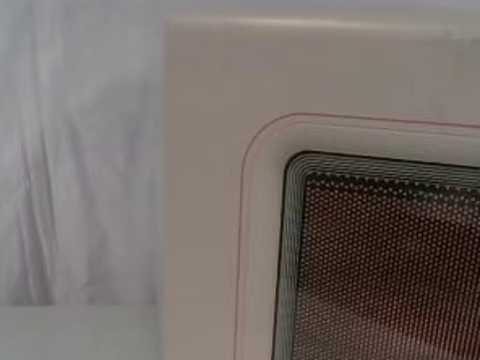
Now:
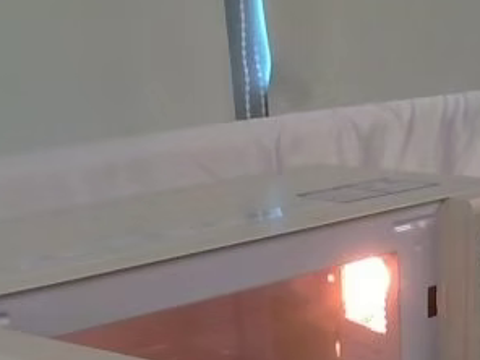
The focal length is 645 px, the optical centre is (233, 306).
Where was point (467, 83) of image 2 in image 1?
out of view
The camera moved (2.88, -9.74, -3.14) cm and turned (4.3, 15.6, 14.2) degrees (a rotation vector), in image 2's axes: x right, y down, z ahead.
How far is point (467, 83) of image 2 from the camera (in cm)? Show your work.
Same point in image 1: out of view, so can't triangulate
Depth by eye ≈ 117.1 cm
